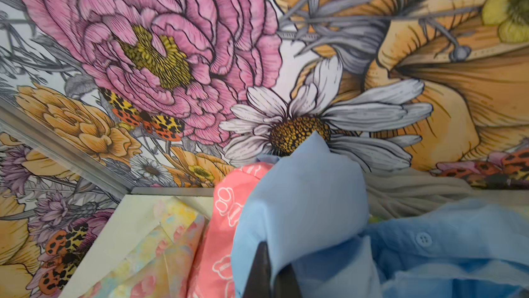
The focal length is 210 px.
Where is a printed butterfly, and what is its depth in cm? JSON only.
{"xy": [167, 126], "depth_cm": 40.5}
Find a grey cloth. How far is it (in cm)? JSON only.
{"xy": [404, 194], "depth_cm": 29.3}
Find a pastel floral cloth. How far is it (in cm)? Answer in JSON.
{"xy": [145, 282], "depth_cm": 25.6}
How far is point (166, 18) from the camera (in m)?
0.243
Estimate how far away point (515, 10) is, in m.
0.165
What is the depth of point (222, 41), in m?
0.247
